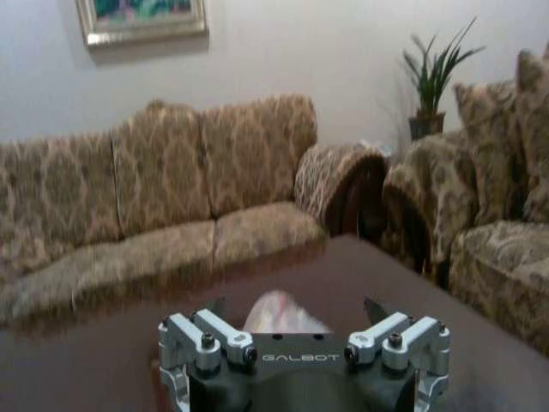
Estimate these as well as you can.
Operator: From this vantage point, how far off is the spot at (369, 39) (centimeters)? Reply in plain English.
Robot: The camera sees the spot at (369, 39) at a depth of 217 cm.
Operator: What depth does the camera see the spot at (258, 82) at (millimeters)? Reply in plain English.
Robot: Measured from the camera, the spot at (258, 82) is 2056 mm away.
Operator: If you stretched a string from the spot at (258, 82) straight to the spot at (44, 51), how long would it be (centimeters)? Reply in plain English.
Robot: A string stretched from the spot at (258, 82) to the spot at (44, 51) would measure 138 cm.
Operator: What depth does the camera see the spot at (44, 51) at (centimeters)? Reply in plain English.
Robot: Measured from the camera, the spot at (44, 51) is 178 cm away.
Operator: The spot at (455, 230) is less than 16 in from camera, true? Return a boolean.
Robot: false
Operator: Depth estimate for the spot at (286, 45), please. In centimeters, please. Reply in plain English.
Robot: The estimated depth of the spot at (286, 45) from the camera is 206 cm.
